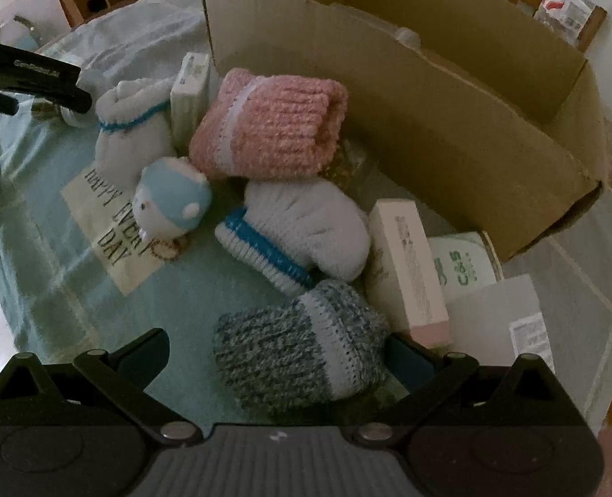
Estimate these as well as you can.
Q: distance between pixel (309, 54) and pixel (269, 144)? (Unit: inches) 3.0 inches
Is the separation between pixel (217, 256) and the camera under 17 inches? Yes
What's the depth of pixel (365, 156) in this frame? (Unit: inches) 7.5 inches
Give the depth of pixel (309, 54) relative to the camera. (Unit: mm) 182 millimeters
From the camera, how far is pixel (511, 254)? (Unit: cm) 19.8 centimeters
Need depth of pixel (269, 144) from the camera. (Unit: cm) 15.6 centimeters
